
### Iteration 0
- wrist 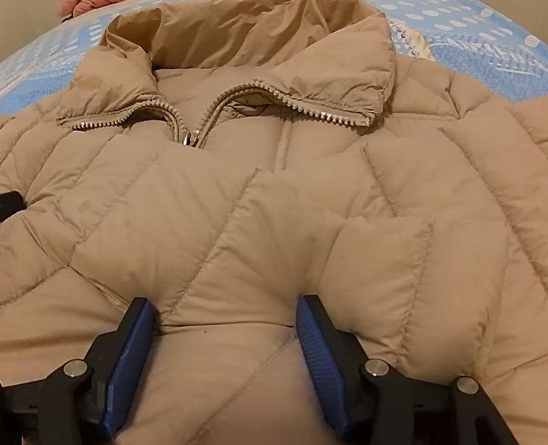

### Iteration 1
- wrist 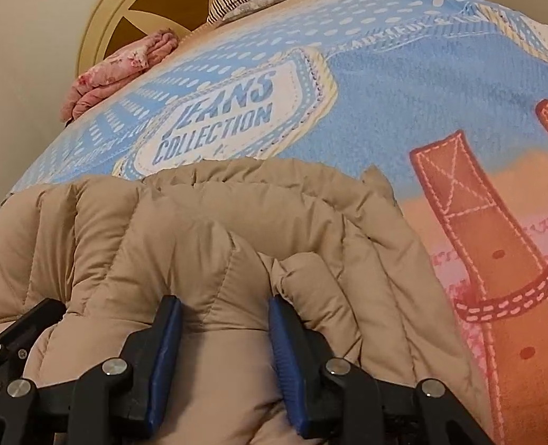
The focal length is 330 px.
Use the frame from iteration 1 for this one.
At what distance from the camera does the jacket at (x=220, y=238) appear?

Approximately 5 inches

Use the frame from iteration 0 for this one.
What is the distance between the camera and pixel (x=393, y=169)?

Approximately 5 inches

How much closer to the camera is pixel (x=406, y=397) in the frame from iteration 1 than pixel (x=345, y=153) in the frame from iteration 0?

3 inches

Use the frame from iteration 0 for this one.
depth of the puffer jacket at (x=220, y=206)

Approximately 5 inches

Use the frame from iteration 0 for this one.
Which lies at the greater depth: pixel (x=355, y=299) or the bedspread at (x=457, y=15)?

The bedspread at (x=457, y=15)

